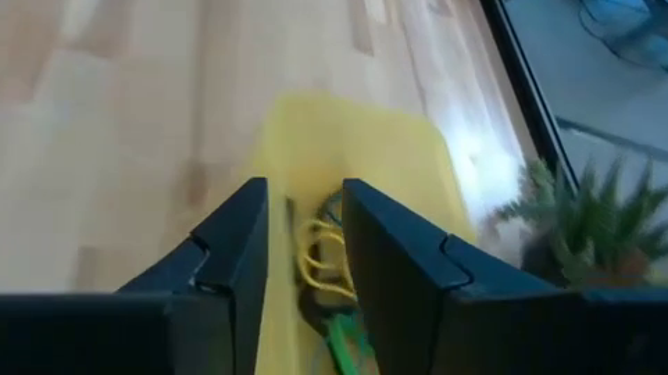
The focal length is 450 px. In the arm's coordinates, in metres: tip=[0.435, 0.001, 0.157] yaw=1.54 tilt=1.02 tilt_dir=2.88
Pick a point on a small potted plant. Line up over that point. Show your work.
Small potted plant: pixel (597, 245)
Going straight down, the gripper lands at: (181, 334)
Offset right in the picture ≈ 0.237 m
Offset up in the picture ≈ 0.053 m
Picture right, in the arm's axes = (cos(yaw), sin(yaw)) = (cos(1.54), sin(1.54)) = (0.031, 1.000)
Picture up, in the arm's axes = (-sin(yaw), cos(yaw)) = (-1.000, 0.031)
Move = offset right × picture right + offset up × picture up = 0.237 × (0.031, 1.000) + 0.053 × (-1.000, 0.031) = (-0.046, 0.239) m
New position = tip + move = (0.435, 0.001) + (-0.046, 0.239) = (0.389, 0.240) m
Length of the move = √((-0.046)² + 0.239²) = 0.243 m
Lined up before the move (within 0.02 m)? 0.243 ≥ 0.02, so no
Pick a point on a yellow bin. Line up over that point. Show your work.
Yellow bin: pixel (332, 139)
Going straight down, the gripper lands at: (181, 334)
Offset right in the picture ≈ 0.083 m
Offset up in the picture ≈ 0.124 m
Picture right, in the arm's axes = (cos(yaw), sin(yaw)) = (cos(1.54), sin(1.54)) = (0.031, 1.000)
Picture up, in the arm's axes = (-sin(yaw), cos(yaw)) = (-1.000, 0.031)
Move = offset right × picture right + offset up × picture up = 0.083 × (0.031, 1.000) + 0.124 × (-1.000, 0.031) = (-0.121, 0.087) m
New position = tip + move = (0.435, 0.001) + (-0.121, 0.087) = (0.314, 0.088) m
Length of the move = √((-0.121)² + 0.087²) = 0.149 m
Lined up before the move (within 0.02 m)? 0.149 ≥ 0.02, so no
